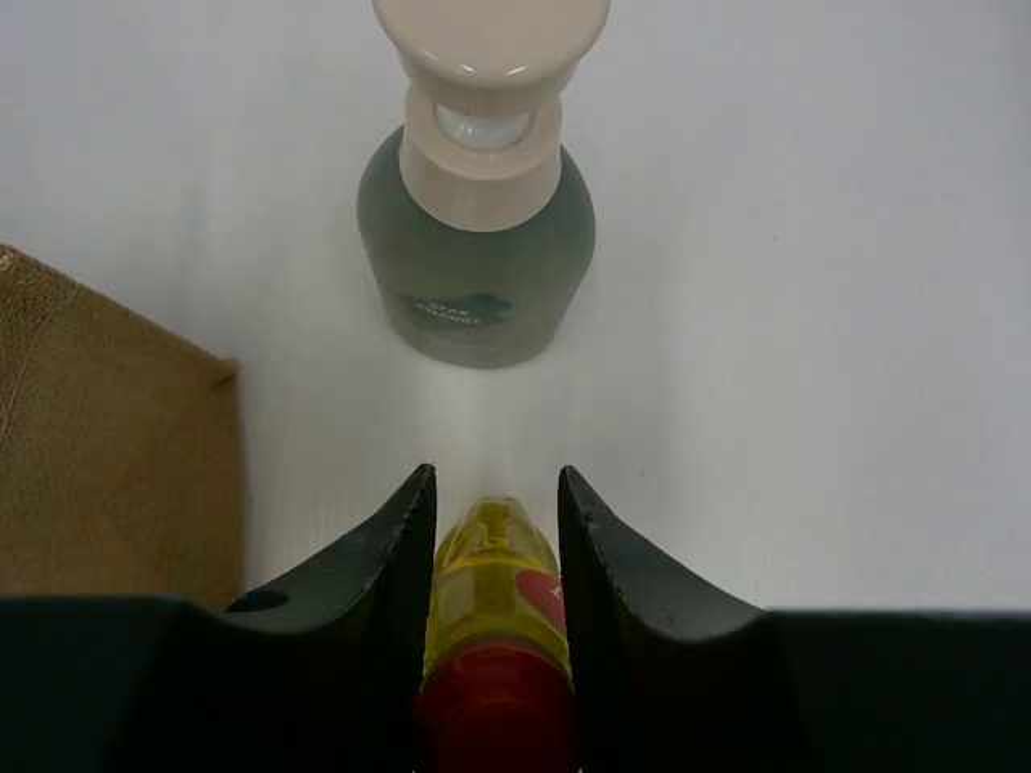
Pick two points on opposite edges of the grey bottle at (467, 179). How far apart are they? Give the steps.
True span ~ 7.3 cm
Endpoints: (364, 174), (586, 186)
Span in pixels = sqrt((586 - 364)**2 + (186 - 174)**2) = 222 px
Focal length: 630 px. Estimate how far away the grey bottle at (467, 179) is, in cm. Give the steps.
Depth = focal length * true span / span in pixels = 630 * 7.3 / 222 = 20.7 cm
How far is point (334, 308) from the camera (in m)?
0.32
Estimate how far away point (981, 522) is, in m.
0.33
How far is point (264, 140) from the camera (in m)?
0.33
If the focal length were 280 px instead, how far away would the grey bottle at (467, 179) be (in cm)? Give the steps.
Depth = focal length * true span / span in pixels = 280 * 7.3 / 222 = 9.2 cm
